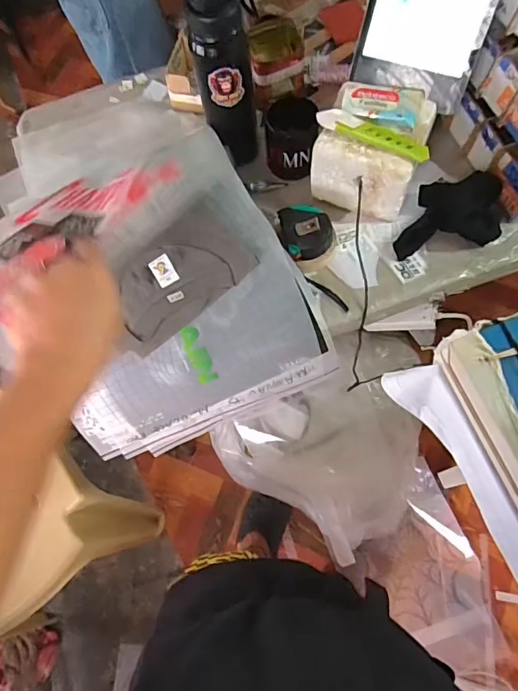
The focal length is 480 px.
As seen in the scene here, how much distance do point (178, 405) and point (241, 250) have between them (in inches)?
9.35

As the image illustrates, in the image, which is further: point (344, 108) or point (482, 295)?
point (482, 295)

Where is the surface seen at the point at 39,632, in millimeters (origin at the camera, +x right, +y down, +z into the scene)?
(-553, 724, 1198)

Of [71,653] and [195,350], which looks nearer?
[195,350]

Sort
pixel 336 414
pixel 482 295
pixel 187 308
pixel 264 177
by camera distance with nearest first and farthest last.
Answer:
1. pixel 187 308
2. pixel 264 177
3. pixel 336 414
4. pixel 482 295

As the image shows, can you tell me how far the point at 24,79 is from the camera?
210.0 cm

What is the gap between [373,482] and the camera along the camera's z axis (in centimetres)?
100.0

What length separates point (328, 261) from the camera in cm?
71.6

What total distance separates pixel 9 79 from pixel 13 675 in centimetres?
215.8

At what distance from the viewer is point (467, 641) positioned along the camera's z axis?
3.729 feet

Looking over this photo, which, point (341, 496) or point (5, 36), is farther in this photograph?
point (5, 36)

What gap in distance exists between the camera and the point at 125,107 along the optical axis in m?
0.854

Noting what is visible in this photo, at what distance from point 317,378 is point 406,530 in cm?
72.0

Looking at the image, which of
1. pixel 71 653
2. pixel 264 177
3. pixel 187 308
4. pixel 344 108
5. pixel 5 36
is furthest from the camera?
pixel 5 36

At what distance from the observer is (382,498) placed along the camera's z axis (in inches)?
39.34

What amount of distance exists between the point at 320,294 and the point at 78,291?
0.394 m

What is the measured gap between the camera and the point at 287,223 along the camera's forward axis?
0.697 m

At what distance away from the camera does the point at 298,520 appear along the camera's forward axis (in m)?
1.253

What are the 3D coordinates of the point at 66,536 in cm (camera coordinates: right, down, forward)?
(-35.5, 35.3, 87.9)

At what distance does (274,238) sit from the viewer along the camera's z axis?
645mm

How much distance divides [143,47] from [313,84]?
0.592 metres

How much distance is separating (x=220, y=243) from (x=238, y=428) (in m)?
0.505

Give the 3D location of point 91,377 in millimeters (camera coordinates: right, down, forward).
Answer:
(-129, 25, 366)
